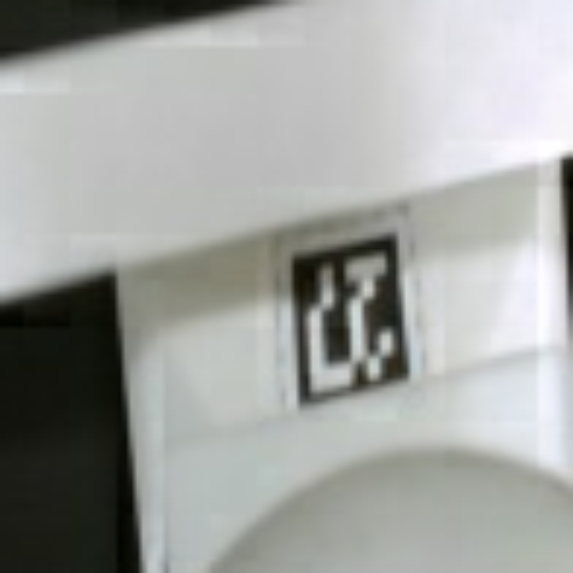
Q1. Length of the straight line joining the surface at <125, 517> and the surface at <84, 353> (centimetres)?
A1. around 2.0 centimetres

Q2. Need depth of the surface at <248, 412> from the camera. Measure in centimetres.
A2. around 16.5 centimetres

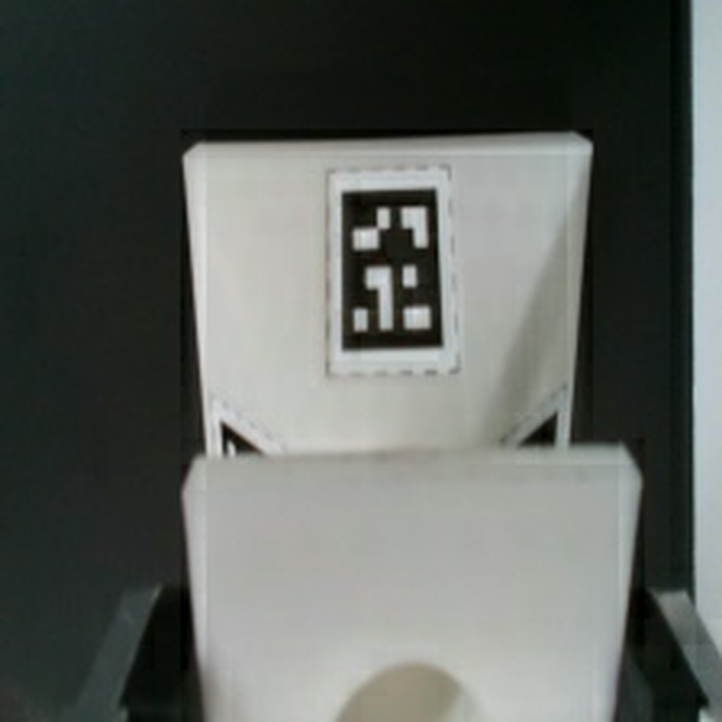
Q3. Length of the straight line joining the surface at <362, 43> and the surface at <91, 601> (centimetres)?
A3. around 11.0 centimetres

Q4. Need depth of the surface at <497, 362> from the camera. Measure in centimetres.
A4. around 10.4 centimetres

